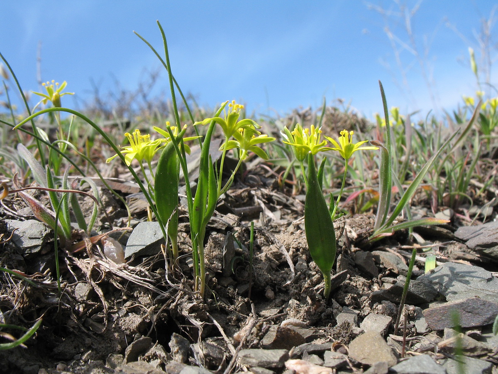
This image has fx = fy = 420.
**In person, which is bigger, the green leaf located at (385, 169) or the narrow basal leaf located at (167, 193)?
1: the narrow basal leaf 2: the green leaf**
2

**Give me the width of the broad green leaf located at (319, 226), please.
1: 1 cm 2: 2 cm**
1

**Checking: how far is the gray rock located at (412, 294) from my camera right now?
1: 16 cm 2: 9 cm**
1

**The broad green leaf located at (319, 226) — how long is it?
1: 2 cm 2: 23 cm 3: 11 cm 4: 5 cm**
4

**Which of the green stem located at (111, 145) or the green leaf located at (385, 169) is the shorter distance from the camera?
1: the green stem 2: the green leaf**
1

